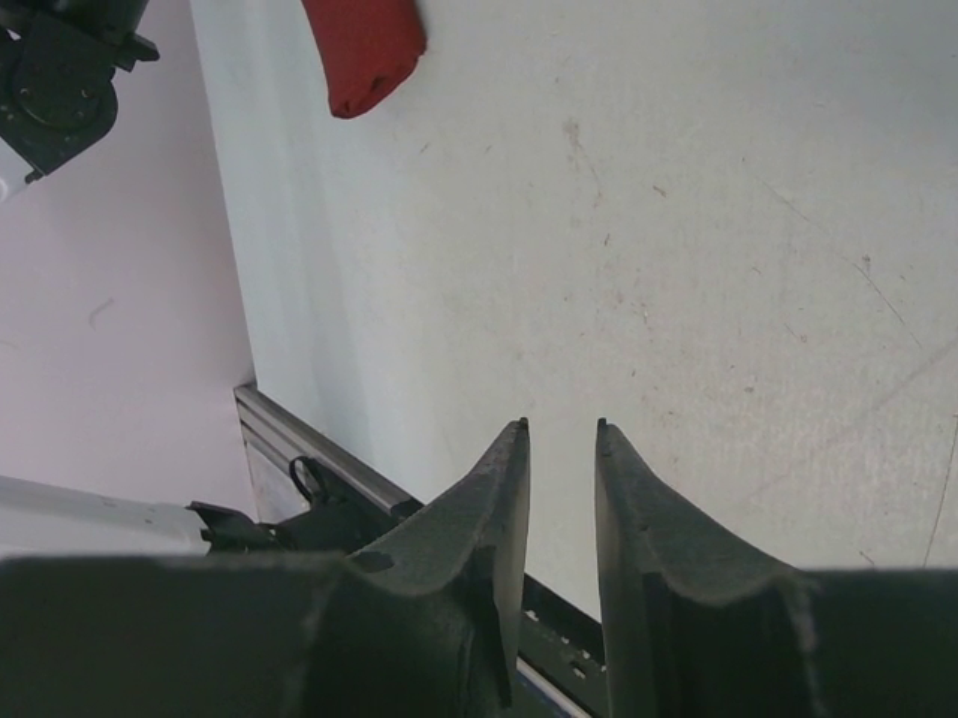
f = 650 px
the dark red napkin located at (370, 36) z distance from camera: 36 cm
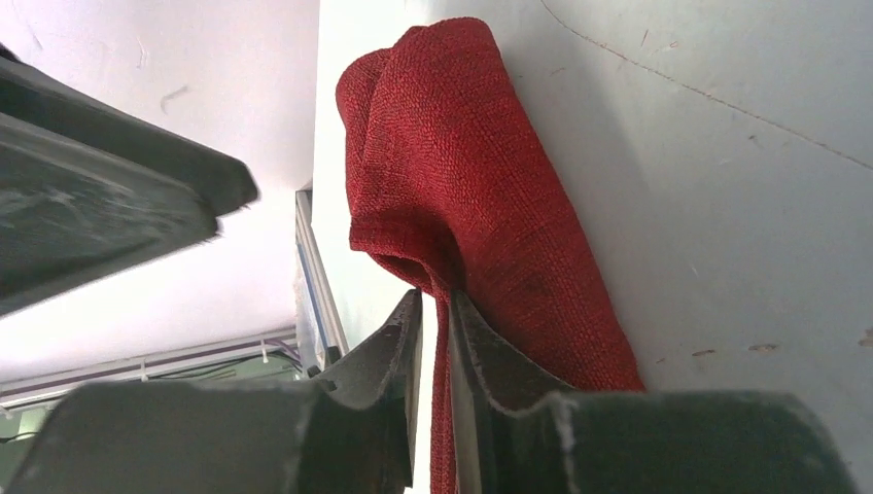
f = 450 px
the cloth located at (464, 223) z distance from camera: 12 cm
